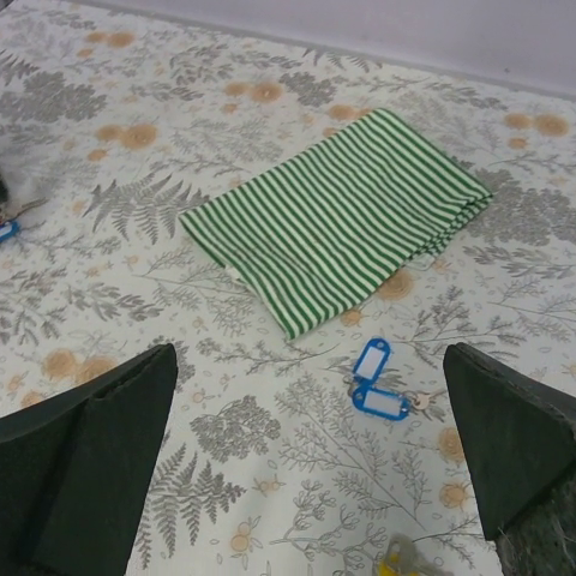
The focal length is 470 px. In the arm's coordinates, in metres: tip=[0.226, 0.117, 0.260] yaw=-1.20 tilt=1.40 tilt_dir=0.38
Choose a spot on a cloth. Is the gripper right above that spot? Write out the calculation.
Cloth: at (313, 233)
Where the gripper would land: (330, 479)
Error right in the picture ≈ -0.013 m
Error up in the picture ≈ 0.237 m
Picture right, in the arm's axes = (cos(yaw), sin(yaw)) = (cos(-1.20), sin(-1.20)) = (0.362, -0.932)
Picture up, in the arm's axes = (-sin(yaw), cos(yaw)) = (0.932, 0.362)
Move = error right · picture right + error up · picture up = -0.013 · (0.362, -0.932) + 0.237 · (0.932, 0.362) = (0.216, 0.098) m
New position = tip + move = (0.226, 0.117) + (0.216, 0.098) = (0.442, 0.215) m
Distance to move = √(0.216² + 0.098²) = 0.237 m
Lined up (within 0.02 m)? 0.237 ≥ 0.02, so no
